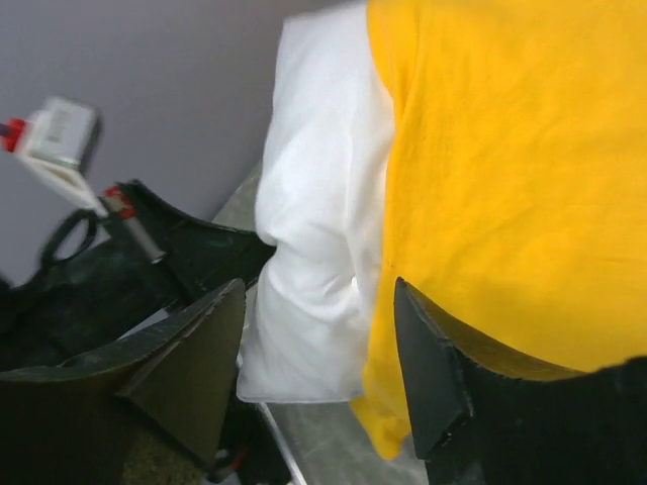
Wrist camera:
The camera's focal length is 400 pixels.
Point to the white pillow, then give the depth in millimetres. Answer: (x=318, y=232), 220 millimeters
